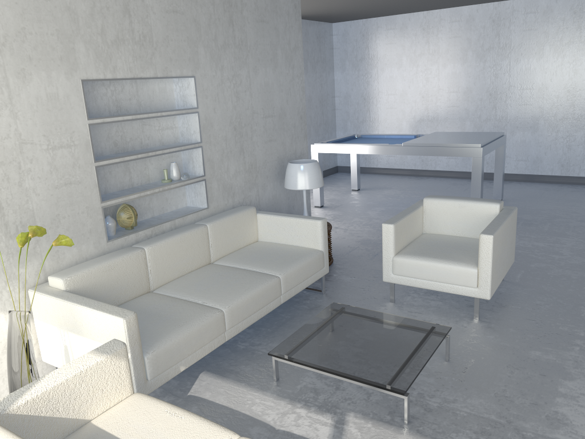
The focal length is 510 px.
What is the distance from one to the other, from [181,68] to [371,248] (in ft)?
7.99

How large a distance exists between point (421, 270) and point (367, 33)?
18.8 ft

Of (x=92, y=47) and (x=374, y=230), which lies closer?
(x=92, y=47)

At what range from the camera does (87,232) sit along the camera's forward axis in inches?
120

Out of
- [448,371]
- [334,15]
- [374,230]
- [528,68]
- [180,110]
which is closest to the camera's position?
[448,371]

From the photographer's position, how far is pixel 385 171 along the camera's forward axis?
28.0ft

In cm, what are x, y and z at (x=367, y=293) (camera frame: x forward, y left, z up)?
(387, -57, -57)

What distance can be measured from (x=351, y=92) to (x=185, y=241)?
19.2ft

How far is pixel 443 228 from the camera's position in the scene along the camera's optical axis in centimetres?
393

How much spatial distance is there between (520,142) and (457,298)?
447 centimetres

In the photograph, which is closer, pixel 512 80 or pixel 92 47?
pixel 92 47

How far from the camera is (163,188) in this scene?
352cm

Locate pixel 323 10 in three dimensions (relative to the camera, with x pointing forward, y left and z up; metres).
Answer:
(6.77, -0.41, 2.80)

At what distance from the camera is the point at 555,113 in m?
6.94

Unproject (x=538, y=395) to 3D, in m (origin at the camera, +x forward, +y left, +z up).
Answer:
(2.55, -1.24, -0.88)

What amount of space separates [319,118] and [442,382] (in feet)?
20.3

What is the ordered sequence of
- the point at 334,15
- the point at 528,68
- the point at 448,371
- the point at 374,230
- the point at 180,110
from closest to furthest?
the point at 448,371 < the point at 180,110 < the point at 374,230 < the point at 528,68 < the point at 334,15

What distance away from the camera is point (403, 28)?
25.5ft

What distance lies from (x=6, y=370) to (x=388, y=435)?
202 cm

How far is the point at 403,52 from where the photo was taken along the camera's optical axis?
7878mm

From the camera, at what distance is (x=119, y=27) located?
3.10m

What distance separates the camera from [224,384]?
279cm

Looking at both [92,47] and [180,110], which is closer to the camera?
[92,47]
